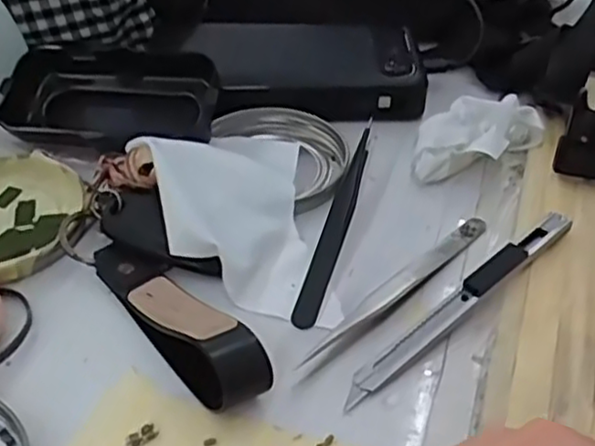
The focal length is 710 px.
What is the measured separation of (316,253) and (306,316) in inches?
1.41

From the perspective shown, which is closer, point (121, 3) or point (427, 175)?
point (427, 175)

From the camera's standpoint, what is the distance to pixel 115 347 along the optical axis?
279 millimetres

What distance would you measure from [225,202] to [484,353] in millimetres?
130

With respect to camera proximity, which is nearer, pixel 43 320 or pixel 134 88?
pixel 43 320

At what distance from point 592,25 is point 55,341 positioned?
0.35m

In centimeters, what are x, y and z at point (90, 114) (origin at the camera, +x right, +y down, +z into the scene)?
(-11.0, -5.7, 38.2)

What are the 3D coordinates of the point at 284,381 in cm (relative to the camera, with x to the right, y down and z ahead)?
(-0.5, 5.9, 26.5)

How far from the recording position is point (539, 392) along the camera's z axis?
0.853ft

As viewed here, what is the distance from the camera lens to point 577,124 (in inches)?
13.52

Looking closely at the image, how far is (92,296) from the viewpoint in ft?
0.97

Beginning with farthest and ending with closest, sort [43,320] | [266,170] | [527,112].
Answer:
[527,112], [266,170], [43,320]

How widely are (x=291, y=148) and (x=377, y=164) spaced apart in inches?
1.80

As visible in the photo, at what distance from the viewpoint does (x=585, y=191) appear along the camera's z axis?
13.44 inches

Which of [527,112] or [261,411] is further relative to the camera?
[527,112]

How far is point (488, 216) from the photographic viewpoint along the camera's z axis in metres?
0.34

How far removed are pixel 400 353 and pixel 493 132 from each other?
139 mm

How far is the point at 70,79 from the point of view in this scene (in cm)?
38.5

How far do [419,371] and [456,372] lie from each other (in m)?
0.01

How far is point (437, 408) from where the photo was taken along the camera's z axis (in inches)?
10.22

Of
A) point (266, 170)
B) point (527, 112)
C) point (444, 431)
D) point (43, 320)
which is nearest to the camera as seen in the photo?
point (444, 431)

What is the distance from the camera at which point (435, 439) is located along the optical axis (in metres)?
0.25

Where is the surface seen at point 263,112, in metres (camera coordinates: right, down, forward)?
(-0.018, -0.060, 0.389)
